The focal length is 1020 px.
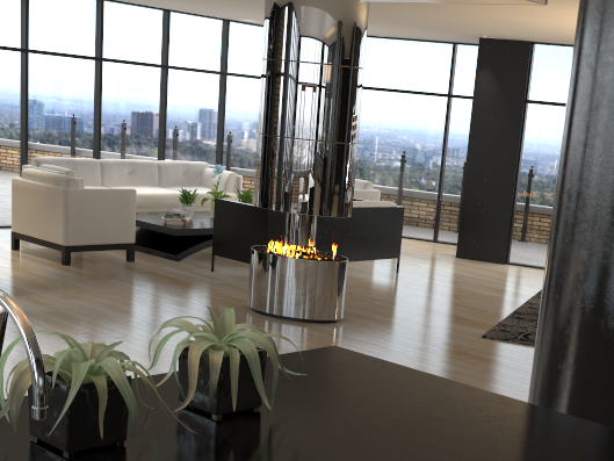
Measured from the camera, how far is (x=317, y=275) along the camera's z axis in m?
8.48

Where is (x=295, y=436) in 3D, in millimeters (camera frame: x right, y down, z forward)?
(-28, 458, 2268)

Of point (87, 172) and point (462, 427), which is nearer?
point (462, 427)

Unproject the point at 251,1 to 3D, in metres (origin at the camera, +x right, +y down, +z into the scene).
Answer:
(-0.57, -2.38, 11.35)

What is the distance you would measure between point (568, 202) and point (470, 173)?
31.1ft

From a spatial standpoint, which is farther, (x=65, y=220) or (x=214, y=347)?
(x=65, y=220)

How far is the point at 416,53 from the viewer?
1455cm

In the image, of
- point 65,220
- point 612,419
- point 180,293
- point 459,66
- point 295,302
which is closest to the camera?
point 612,419

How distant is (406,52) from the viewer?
1461 cm

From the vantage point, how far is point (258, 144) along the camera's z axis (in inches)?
343

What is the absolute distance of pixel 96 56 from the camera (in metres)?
13.2

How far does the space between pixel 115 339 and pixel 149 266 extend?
3.23 m

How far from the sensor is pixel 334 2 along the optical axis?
27.0 feet

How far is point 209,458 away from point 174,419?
10.3 inches

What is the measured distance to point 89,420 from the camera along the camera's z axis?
6.81ft

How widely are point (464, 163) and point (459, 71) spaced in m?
1.24

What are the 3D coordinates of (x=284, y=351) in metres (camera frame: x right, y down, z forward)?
(-0.16, 0.88, 7.51)

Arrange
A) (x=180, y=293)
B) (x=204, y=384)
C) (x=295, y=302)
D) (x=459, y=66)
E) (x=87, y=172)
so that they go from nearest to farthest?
(x=204, y=384), (x=295, y=302), (x=180, y=293), (x=87, y=172), (x=459, y=66)

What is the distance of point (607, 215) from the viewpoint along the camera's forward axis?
354 centimetres

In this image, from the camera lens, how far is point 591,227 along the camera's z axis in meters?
3.57

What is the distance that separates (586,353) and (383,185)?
11.3 m

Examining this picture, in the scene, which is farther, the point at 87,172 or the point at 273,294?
the point at 87,172

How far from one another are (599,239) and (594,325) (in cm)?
31
